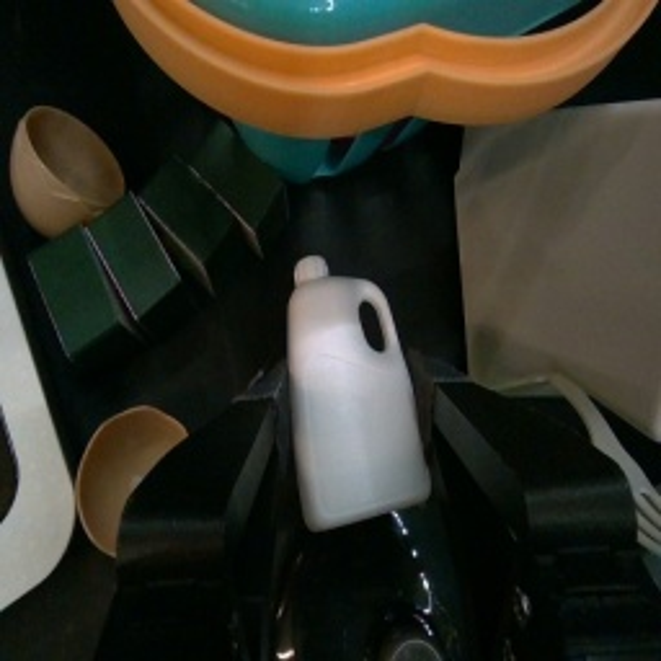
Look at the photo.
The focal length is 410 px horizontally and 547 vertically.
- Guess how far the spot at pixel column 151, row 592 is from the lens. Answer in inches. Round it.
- 3 in
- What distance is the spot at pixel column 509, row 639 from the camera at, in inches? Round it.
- 3 in
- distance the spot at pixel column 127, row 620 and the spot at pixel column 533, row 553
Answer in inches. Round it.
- 3 in
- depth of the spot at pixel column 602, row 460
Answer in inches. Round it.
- 3 in
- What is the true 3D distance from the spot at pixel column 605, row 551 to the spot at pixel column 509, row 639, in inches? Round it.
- 1 in
